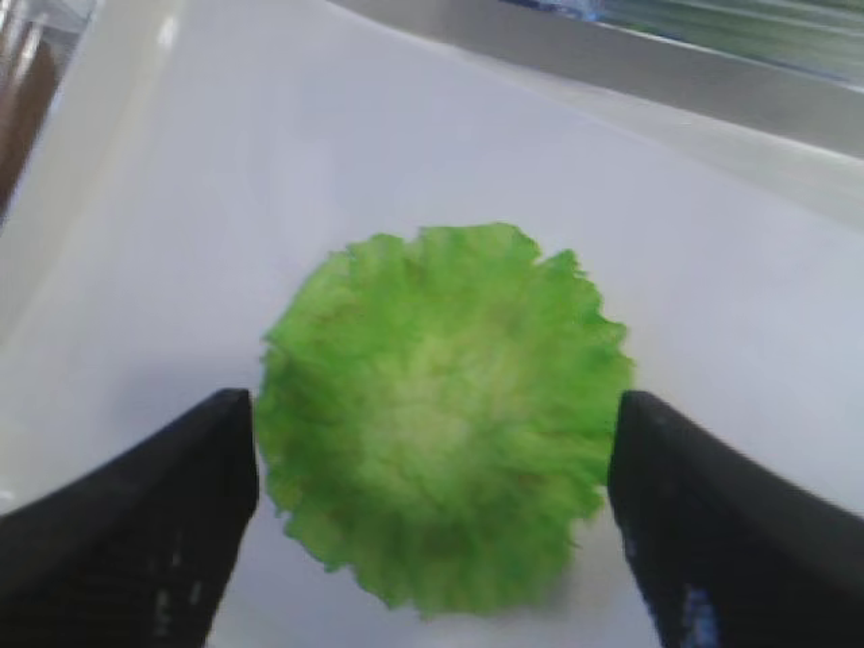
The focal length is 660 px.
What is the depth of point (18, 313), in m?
0.269
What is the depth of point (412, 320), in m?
0.202
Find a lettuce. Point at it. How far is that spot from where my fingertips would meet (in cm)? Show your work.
Where the fingertips would meet: pixel (433, 438), depth: about 12.2 cm
Lettuce: pixel (448, 370), depth: about 19.9 cm
Ahead = object depth - fingertip depth = 19.9 - 12.2 = 7.7 cm
Right of the fingertips: about 0.4 cm
Down from the fingertips: about -0.5 cm
Distance = sqrt(ahead^2 + right^2 + down^2) = sqrt(7.7^2 + 0.4^2 + (-0.5)^2) = 7.7 cm
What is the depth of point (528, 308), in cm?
19.6
